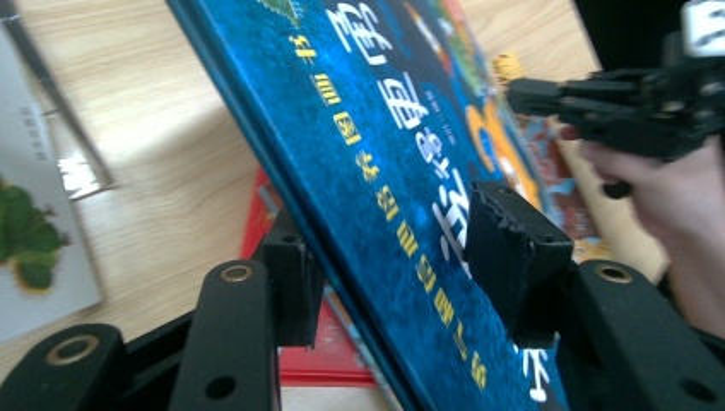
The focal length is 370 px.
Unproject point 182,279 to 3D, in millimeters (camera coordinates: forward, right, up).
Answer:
(205, -100, -41)

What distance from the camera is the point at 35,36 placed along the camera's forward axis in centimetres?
18.9

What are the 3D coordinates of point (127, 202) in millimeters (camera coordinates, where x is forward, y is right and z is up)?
(198, -126, 1)

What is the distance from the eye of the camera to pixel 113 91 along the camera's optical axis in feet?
0.662

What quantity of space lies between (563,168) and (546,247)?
0.315 meters

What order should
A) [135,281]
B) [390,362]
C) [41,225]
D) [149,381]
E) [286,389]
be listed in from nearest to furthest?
[149,381] < [390,362] < [41,225] < [135,281] < [286,389]

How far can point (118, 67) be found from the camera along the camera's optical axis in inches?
8.06

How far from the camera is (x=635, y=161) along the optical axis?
278mm

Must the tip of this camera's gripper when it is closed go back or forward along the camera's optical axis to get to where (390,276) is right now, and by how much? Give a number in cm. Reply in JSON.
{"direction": "back", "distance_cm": 2.8}

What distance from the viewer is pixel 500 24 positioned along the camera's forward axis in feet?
1.196

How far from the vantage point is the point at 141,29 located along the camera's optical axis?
0.697 ft

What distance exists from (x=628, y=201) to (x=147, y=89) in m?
0.482

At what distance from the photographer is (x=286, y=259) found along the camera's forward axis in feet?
0.247

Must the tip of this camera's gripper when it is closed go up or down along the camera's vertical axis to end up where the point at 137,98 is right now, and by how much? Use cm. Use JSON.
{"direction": "up", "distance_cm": 6.2}

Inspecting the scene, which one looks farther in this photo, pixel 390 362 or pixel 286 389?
pixel 286 389

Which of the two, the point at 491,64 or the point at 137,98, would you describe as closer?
the point at 137,98

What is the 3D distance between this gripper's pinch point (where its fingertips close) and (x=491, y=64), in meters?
0.293

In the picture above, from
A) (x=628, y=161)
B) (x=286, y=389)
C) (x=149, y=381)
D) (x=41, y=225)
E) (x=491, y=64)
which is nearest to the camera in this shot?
(x=149, y=381)

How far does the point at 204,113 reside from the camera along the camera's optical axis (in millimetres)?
223

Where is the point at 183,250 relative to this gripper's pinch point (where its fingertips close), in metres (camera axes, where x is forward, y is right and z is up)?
(0.096, -0.110, -0.023)

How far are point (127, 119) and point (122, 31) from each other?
51 millimetres

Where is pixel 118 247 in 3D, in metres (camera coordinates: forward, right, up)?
(0.194, -0.128, -0.022)

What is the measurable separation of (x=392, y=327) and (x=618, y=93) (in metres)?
0.294

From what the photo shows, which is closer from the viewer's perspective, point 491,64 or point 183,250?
point 183,250

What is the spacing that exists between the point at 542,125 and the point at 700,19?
12.8 cm

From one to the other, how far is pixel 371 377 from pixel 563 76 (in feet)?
1.209

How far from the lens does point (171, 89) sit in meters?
0.216
